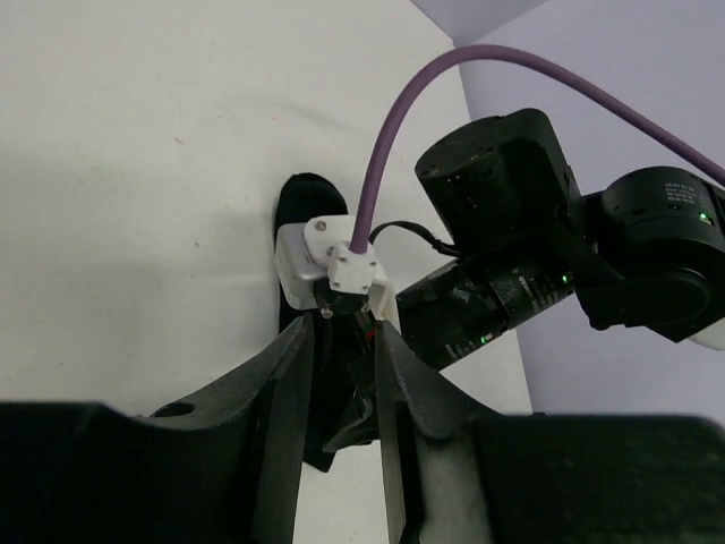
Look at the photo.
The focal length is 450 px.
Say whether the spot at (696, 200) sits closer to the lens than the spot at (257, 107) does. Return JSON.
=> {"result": true}
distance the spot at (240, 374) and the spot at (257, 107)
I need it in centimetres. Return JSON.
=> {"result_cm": 33.4}
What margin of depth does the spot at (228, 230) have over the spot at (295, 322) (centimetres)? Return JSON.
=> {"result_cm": 19.1}
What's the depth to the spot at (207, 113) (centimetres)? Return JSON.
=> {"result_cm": 33.4}
